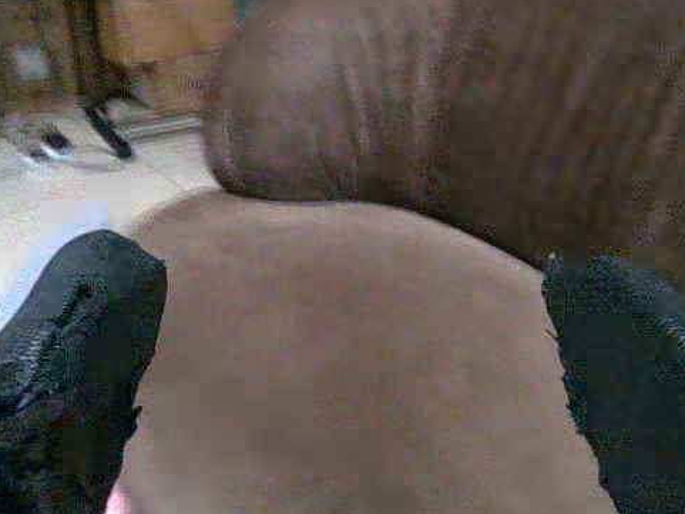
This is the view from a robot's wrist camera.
**Which is farther from the spot the photo was taken from, the point seen at 341,365 or the point at 396,16?**
point at 396,16

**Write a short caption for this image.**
Gripper over a brown padded seat

**I want to know how far the point at 63,406 is from the camera. Give it in millimeters. Digits only.**
63

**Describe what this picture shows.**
A blurry close-up looks down at a smooth brown padded surface, like a sofa seat, between two dark gripper fingers, with a darker brown cushioned part behind it and a pale tiled floor at the upper left.

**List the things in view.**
Two dark gripper fingers, brown padded upholstery, a pale tiled floor, and some blurry brown and black furniture in the background.

